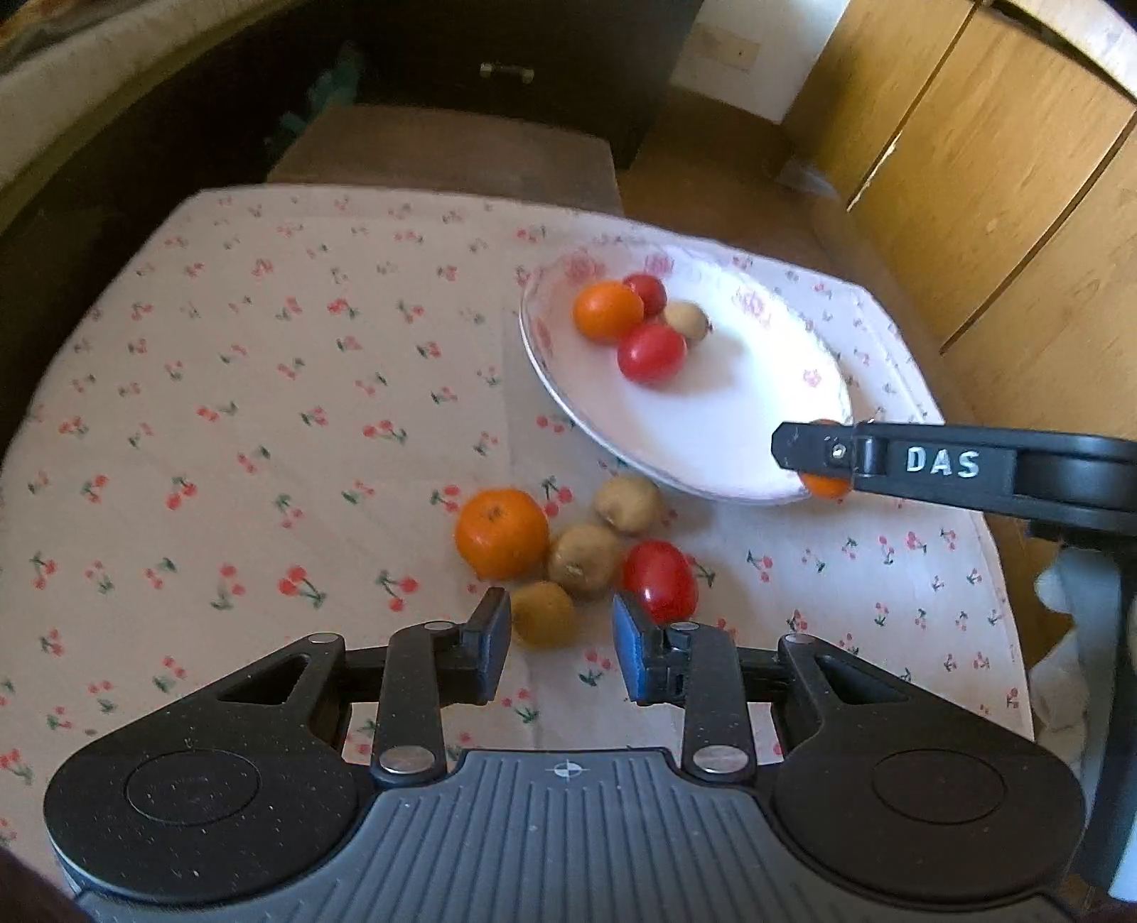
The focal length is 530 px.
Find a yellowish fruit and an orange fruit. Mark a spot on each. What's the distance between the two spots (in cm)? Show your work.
Yellowish fruit: at (546, 620), depth ≈ 18.0 cm
Orange fruit: at (503, 527), depth ≈ 18.5 cm
Gap across the image ≈ 3.5 cm
Depth gap = 18.5 - 18.0 = 0.5 cm
Total distance = sqrt(gap across the image^2 + depth gap^2) = sqrt(3.5^2 + 0.5^2) = 3.5 cm
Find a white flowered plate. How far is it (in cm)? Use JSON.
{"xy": [696, 434], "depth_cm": 26.3}
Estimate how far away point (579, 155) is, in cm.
41.1
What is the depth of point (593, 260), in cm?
28.8
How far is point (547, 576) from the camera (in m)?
0.201
